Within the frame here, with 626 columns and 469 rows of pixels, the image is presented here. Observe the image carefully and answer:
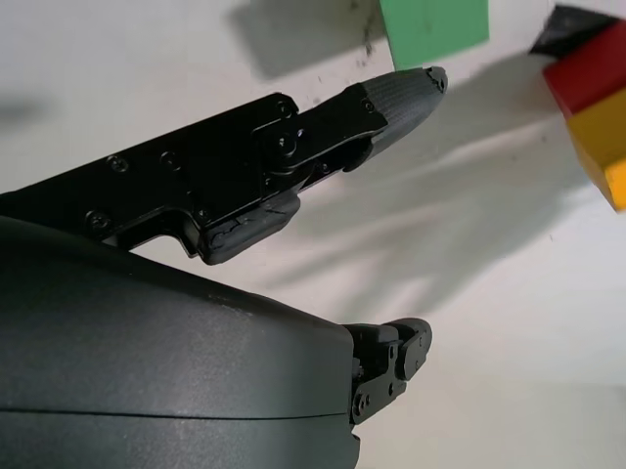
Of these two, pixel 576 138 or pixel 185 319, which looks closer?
pixel 185 319

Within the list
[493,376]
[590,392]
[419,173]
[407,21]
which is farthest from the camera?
[590,392]

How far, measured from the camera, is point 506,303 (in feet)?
1.68

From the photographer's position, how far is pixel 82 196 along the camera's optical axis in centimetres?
7.0

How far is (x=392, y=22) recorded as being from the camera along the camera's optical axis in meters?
0.19

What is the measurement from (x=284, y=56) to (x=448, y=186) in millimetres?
182

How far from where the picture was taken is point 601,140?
8.12 inches

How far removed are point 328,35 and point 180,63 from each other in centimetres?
9.6

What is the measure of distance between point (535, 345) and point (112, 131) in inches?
25.88

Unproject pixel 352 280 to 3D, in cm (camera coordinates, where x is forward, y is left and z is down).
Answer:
(45.3, -3.7, 5.3)

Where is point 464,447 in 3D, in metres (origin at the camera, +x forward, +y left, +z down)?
(0.848, -0.318, 0.471)

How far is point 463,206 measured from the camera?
1.188 ft

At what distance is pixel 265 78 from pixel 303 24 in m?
0.04

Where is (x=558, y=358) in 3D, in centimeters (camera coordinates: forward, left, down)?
(66.6, -41.4, 21.4)

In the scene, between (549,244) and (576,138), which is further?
(549,244)

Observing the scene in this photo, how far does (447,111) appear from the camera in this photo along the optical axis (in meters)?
0.28

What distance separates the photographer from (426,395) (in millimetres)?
802

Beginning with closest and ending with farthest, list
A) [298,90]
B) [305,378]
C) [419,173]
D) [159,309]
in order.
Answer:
[159,309]
[305,378]
[298,90]
[419,173]

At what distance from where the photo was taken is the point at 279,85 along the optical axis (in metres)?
0.26

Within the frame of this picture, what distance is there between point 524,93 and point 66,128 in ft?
1.08

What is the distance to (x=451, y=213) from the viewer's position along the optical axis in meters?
0.37

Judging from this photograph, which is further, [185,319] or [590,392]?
[590,392]

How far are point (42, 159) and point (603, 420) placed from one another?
1.25 m
